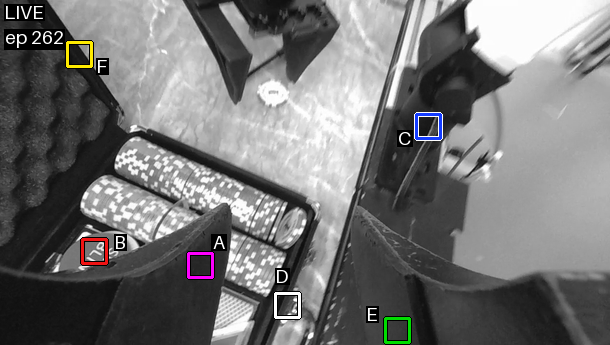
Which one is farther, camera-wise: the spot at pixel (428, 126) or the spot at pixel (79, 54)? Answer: That's the spot at pixel (428, 126).
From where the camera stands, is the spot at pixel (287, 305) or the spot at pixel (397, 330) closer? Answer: The spot at pixel (397, 330) is closest.
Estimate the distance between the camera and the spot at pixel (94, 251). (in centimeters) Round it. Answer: Estimated at 24 centimeters.
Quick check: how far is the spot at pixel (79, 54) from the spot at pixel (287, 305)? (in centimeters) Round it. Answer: Close to 25 centimeters.
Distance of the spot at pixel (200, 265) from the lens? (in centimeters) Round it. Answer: I'd estimate 10 centimeters.
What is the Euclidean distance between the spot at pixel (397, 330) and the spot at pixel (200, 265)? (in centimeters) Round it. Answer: Close to 6 centimeters.
